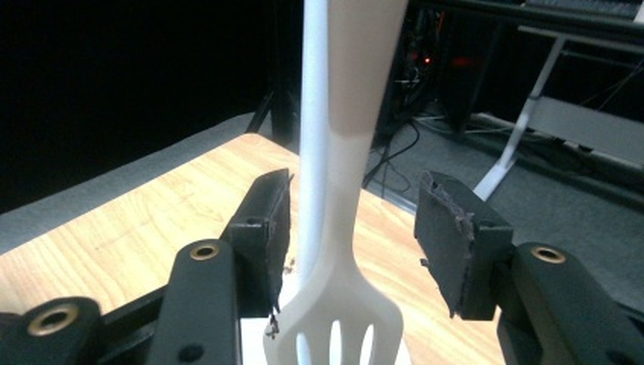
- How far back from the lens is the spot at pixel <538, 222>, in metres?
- It's about 1.357 m away.
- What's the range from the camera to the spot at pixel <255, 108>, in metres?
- Approximately 1.813 m.
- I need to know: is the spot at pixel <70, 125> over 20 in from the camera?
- yes
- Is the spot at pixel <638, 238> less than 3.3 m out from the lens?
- yes
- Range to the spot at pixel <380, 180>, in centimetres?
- Depth: 155.4 cm.
